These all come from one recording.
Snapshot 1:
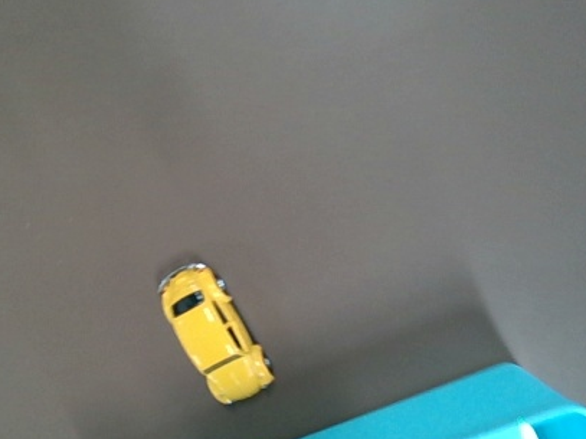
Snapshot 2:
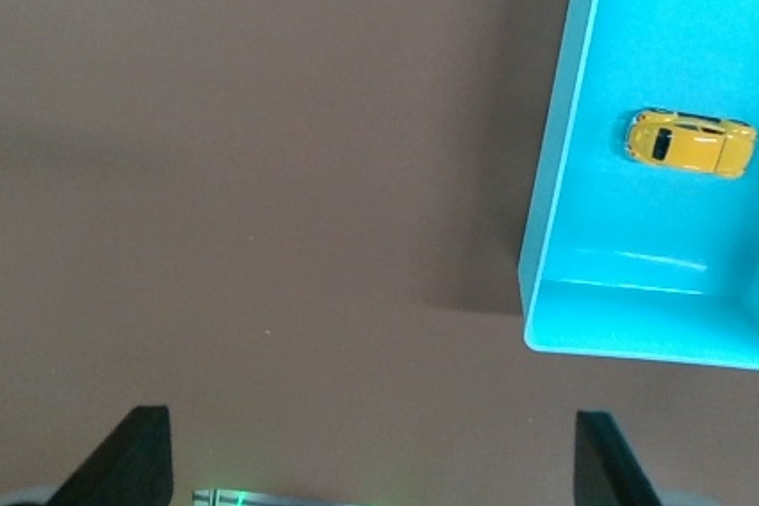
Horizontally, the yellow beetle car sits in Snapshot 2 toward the right.
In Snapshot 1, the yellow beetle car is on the left.
